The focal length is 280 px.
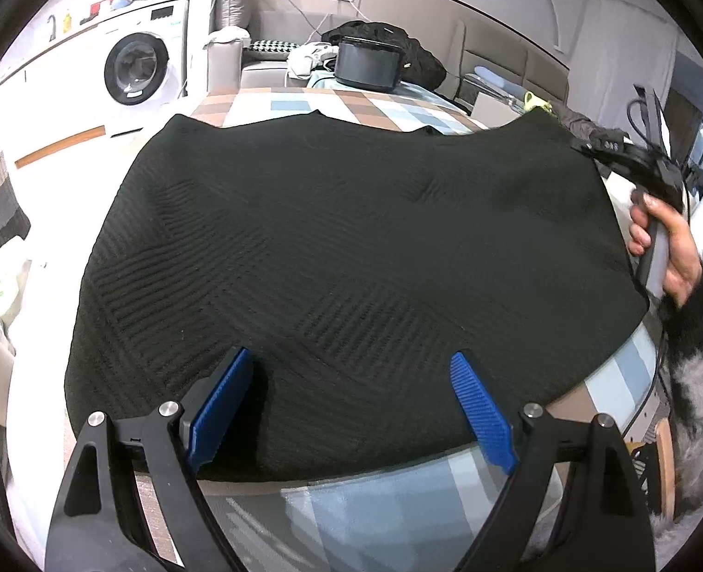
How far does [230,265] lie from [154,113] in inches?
83.80

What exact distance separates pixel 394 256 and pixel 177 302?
0.131 meters

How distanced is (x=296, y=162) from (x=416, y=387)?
202 mm

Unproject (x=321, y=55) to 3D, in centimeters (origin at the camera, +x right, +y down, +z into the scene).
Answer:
(-17.8, -133.4, 125.2)

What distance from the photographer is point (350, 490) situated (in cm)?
9.9

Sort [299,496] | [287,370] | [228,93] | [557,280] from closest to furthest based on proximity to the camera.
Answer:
[299,496]
[287,370]
[557,280]
[228,93]

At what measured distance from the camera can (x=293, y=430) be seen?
10.5 centimetres

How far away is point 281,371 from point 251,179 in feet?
0.509

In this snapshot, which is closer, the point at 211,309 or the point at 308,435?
the point at 308,435

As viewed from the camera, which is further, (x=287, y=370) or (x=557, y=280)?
(x=557, y=280)

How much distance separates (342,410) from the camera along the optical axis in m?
0.115

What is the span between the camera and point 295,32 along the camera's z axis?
163.6cm

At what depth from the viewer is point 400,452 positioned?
0.356ft

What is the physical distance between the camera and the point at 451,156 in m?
0.295

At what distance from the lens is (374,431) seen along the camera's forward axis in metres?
0.111

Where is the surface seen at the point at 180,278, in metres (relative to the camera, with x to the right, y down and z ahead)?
(-0.094, -0.004, 0.137)

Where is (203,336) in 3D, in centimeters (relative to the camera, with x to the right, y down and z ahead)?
(-7.0, 2.4, 12.1)

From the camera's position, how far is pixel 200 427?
6.6 centimetres

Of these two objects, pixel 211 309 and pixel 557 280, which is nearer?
pixel 211 309

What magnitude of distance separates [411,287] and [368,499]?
0.116m

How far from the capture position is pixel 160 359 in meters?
0.106

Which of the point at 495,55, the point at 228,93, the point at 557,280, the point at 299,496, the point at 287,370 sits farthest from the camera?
the point at 495,55
